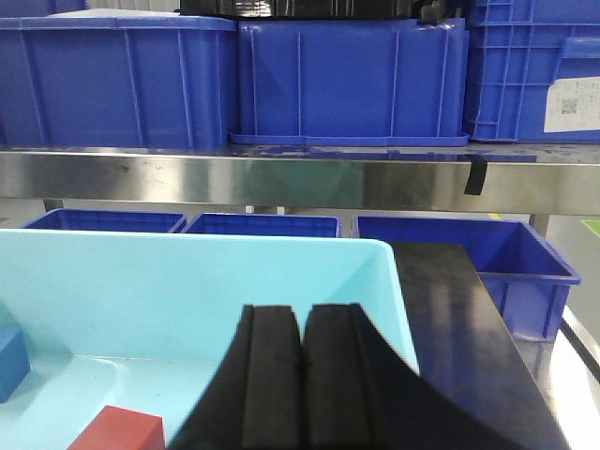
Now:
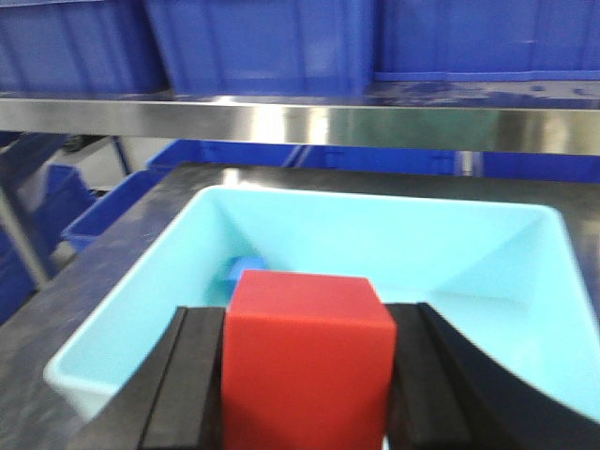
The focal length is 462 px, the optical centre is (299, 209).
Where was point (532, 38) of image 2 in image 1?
[385, 105]
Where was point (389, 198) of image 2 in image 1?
[196, 238]
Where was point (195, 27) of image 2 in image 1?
[16, 72]
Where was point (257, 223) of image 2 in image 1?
[23, 282]
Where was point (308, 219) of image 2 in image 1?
[93, 272]
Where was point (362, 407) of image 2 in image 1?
out of view
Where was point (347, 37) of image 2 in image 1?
[192, 88]
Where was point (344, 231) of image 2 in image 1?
[142, 286]
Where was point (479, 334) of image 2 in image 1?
hidden
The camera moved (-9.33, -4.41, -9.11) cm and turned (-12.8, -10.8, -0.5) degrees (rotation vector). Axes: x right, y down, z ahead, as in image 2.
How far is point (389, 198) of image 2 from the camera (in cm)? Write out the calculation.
Same point in image 1: (196, 238)
Lens distortion: small
Without the rotation = (196, 238) rotated by (12.8, 10.8, 0.5) degrees = (285, 134)
Parallax in x = 285 - 389 = -104 px
Pixels from centre = 285 - 299 = -14 px
Depth = (focal length * move right - pixels from centre * move ahead) / parallax = (462 * (-9.33) - (-14) * (-9.11)) / (-104) = (-4310.46 - 127.54) / (-104) = -4438 / (-104) = 42.7 cm
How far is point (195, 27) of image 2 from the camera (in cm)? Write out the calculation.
Same point in image 1: (16, 72)
Lens distortion: small
Without the rotation = (16, 72) rotated by (12.8, 10.8, 0.5) degrees = (107, -33)
Parallax in x = 107 - 195 = -88 px
Pixels from centre = 107 - 299 = -192 px
Depth = (focal length * move right - pixels from centre * move ahead) / parallax = (462 * (-9.33) - (-192) * (-9.11)) / (-88) = (-4310.46 - 1749.12) / (-88) = -6059.58 / (-88) = 68.9 cm
